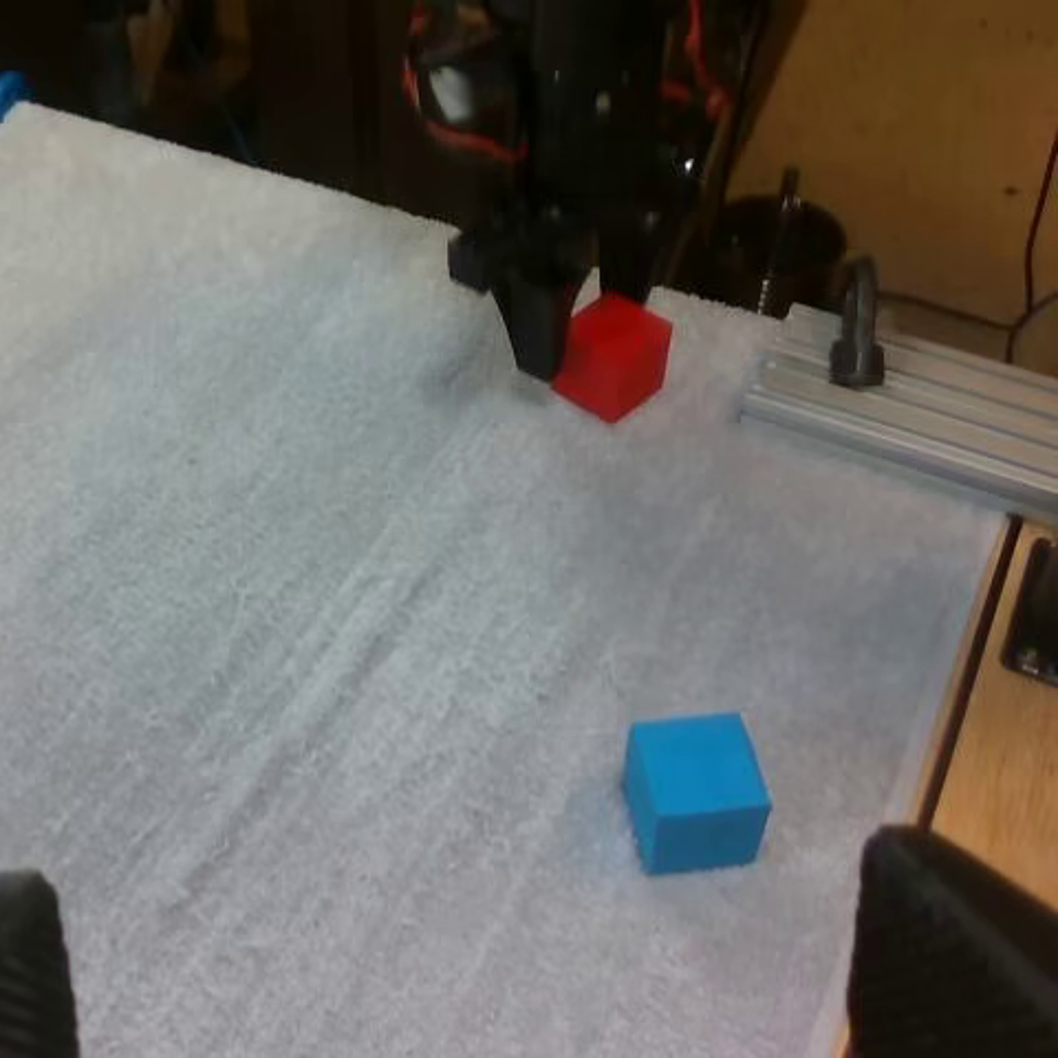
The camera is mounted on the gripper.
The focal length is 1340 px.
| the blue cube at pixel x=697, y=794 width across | 1.9 inches |
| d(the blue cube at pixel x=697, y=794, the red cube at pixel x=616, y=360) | 7.9 inches |
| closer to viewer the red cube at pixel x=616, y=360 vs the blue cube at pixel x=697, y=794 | the blue cube |
